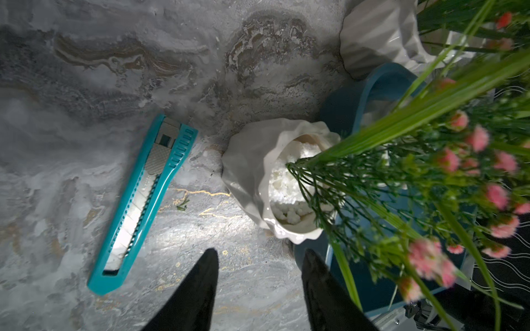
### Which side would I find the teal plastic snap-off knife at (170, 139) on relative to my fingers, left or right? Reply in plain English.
To bring the tool in line with the teal plastic snap-off knife at (170, 139), nudge it left.

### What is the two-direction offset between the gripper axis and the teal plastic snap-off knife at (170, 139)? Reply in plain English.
To line the gripper up with the teal plastic snap-off knife at (170, 139) in its own frame, it should move 0.074 meters left and 0.033 meters up.

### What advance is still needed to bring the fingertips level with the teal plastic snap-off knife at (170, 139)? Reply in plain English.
The gripper's remaining advance to be level with the teal plastic snap-off knife at (170, 139) is 0.077 meters.

